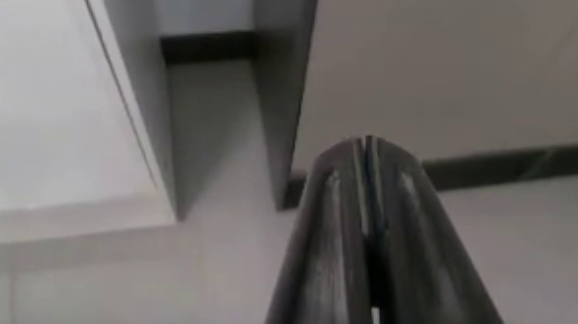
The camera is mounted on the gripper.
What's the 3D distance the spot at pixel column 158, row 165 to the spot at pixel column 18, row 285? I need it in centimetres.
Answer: Roughly 36.2cm in a straight line.
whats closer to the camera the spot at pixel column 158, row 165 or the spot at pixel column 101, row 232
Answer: Going with the spot at pixel column 158, row 165.
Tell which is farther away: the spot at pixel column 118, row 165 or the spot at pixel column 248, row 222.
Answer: The spot at pixel column 248, row 222, it's more distant.
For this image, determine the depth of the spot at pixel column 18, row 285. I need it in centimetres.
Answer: Around 101.9cm.
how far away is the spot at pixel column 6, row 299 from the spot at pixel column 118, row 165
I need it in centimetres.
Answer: About 36.0cm apart.
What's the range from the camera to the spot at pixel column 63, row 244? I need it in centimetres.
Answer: Roughly 104.7cm.
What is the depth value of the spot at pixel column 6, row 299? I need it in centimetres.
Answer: About 101.1cm.
